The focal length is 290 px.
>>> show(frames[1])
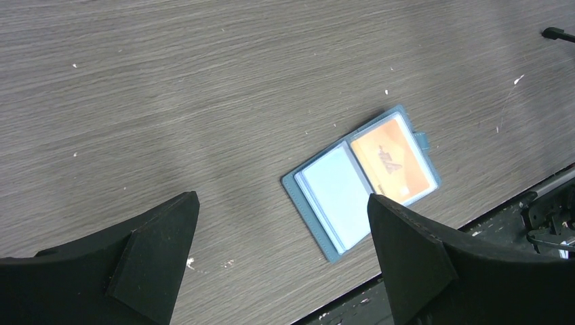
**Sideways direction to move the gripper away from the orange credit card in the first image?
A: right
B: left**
B: left

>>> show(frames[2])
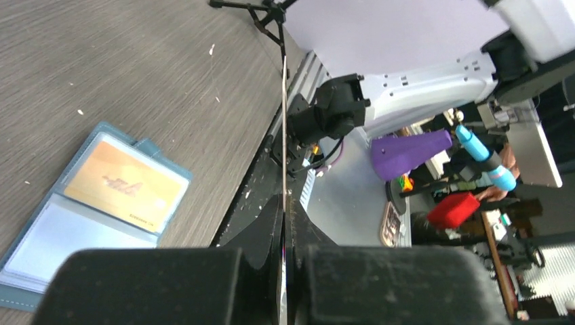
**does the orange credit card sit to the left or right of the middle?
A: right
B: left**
B: left

